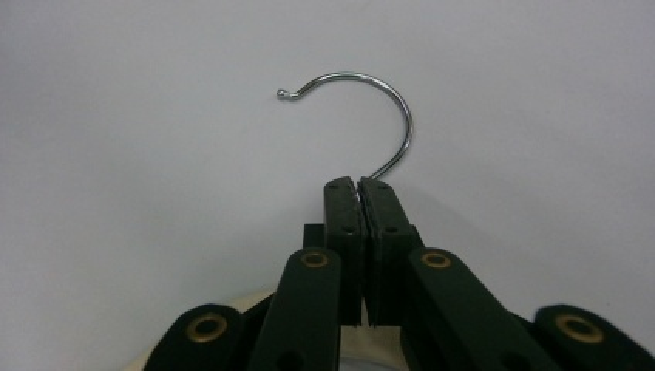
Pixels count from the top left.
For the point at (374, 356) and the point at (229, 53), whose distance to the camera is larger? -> The point at (229, 53) is the more distant one.
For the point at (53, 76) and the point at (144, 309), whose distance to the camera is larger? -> The point at (53, 76) is the more distant one.
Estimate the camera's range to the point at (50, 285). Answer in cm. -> Somewhere near 10.5 cm.
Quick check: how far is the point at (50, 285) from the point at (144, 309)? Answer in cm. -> Roughly 3.3 cm.
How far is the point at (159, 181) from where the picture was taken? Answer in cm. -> Estimated at 11.8 cm.
